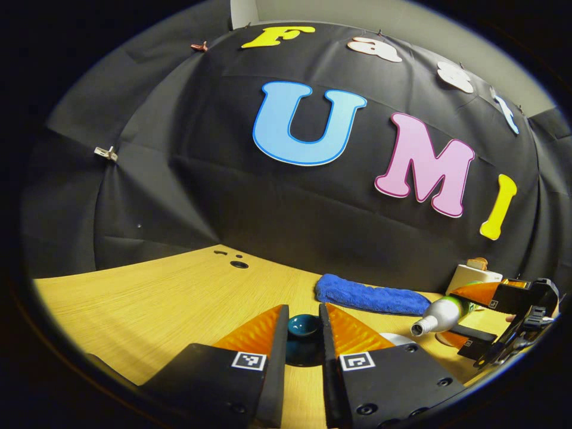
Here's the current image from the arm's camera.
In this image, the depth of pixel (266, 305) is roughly 323 mm.
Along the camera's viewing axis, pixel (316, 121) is 517 mm out.
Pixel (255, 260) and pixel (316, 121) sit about 545 mm from each other.
